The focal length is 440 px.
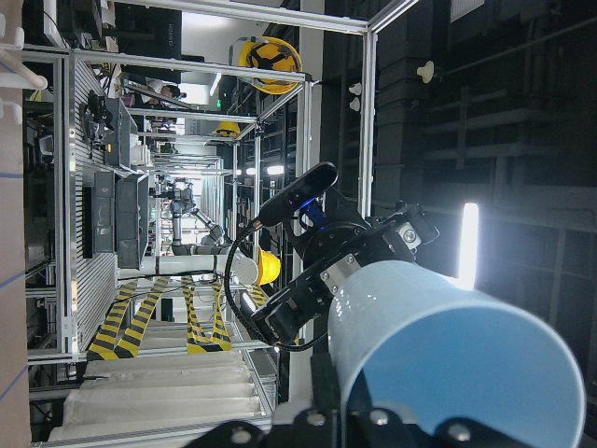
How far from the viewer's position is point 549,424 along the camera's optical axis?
166 millimetres

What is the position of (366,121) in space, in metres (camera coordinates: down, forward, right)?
(-0.331, 1.429, 0.197)

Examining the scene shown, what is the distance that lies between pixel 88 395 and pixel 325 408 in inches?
106.09

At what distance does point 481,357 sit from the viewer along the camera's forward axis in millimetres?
191

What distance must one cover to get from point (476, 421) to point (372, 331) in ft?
0.128

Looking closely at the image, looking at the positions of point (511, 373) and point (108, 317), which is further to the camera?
point (108, 317)

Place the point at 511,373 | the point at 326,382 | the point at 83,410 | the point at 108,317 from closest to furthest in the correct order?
1. the point at 326,382
2. the point at 511,373
3. the point at 108,317
4. the point at 83,410

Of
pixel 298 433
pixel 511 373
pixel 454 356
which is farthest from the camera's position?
pixel 454 356

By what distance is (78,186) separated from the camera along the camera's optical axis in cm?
174.8

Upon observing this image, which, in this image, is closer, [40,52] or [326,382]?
[326,382]

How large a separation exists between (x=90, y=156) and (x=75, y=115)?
29.5 centimetres

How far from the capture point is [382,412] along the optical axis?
0.119 meters

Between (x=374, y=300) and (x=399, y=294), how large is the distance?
0.011 m

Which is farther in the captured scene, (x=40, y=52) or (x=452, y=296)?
(x=40, y=52)

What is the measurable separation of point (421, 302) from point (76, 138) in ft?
5.961

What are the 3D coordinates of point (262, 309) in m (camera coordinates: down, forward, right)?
(0.071, 0.361, -0.036)

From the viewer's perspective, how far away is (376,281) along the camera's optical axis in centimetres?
18.0

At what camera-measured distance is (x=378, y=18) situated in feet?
4.203

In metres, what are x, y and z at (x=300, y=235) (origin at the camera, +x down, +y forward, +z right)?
(0.012, 0.427, -0.005)

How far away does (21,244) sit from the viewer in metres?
1.035

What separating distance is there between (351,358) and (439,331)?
8.4cm

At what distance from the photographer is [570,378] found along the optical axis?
0.516 ft

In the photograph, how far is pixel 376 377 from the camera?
8.63 inches
